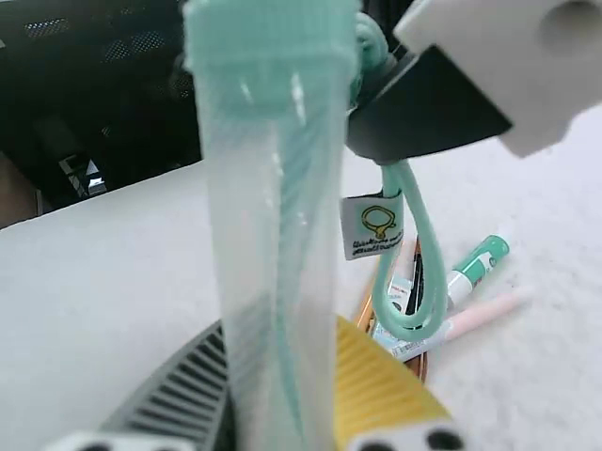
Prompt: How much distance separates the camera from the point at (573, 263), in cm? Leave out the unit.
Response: 30.7

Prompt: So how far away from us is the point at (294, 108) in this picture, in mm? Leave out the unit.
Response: 105

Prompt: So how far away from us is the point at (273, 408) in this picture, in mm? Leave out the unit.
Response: 126

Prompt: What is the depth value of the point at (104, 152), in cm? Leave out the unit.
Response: 63.6

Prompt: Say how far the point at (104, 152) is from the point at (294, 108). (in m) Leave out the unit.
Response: 0.611

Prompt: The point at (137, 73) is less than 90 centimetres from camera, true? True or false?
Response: True

